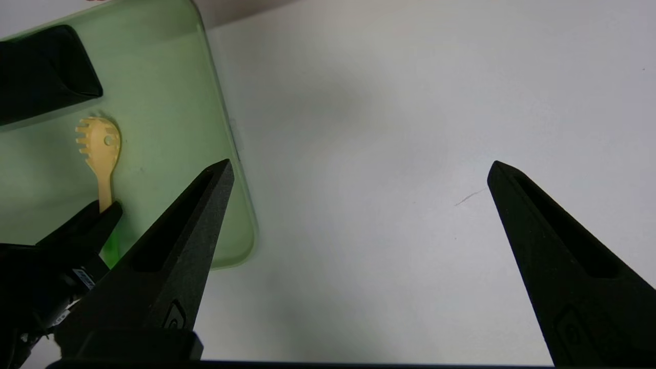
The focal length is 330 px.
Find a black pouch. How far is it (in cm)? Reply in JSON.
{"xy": [45, 74], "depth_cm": 29.2}
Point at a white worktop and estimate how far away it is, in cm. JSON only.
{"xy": [359, 256], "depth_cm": 32.5}
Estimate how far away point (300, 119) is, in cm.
30.8
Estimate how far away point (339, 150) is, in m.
0.31
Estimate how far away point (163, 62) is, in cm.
31.4
